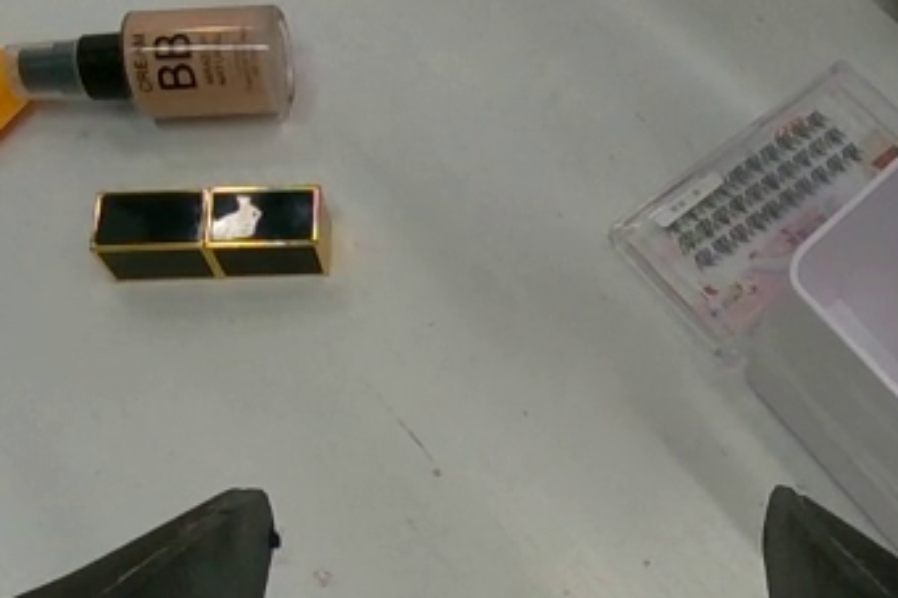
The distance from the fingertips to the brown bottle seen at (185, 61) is 27.0cm.
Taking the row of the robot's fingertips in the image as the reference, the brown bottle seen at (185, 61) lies above it.
